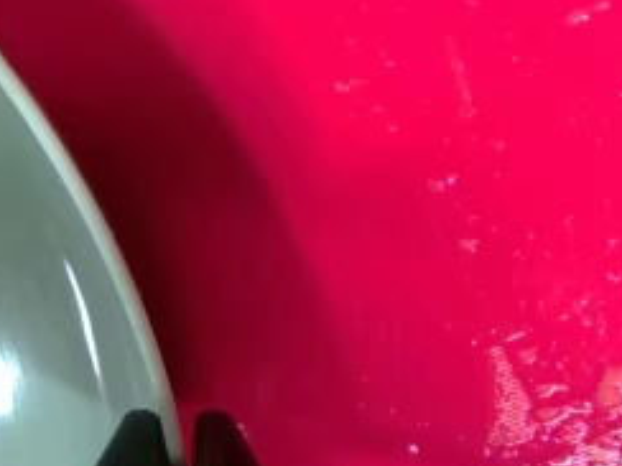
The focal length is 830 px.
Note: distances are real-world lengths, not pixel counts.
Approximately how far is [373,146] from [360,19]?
1.4 centimetres

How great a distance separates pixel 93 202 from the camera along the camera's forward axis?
9.6cm

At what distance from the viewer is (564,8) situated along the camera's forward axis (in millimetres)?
88

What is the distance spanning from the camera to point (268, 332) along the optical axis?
0.336ft

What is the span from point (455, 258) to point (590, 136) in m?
0.019

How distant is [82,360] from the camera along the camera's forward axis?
3.96 inches

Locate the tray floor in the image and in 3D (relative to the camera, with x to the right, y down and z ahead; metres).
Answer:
(518, 24), at (0.021, -0.022, 0.089)

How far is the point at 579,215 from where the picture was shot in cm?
9.5

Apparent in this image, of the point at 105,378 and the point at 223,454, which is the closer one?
the point at 223,454

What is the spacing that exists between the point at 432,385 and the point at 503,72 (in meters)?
0.038

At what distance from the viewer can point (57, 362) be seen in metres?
0.101

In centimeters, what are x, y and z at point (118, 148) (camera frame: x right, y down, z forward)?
(-2.3, -1.0, 9.5)

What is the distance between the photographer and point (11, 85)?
0.091 meters

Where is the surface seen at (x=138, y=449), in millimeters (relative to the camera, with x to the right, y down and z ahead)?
(-17, 21, 81)

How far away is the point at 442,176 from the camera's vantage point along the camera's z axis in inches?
3.73
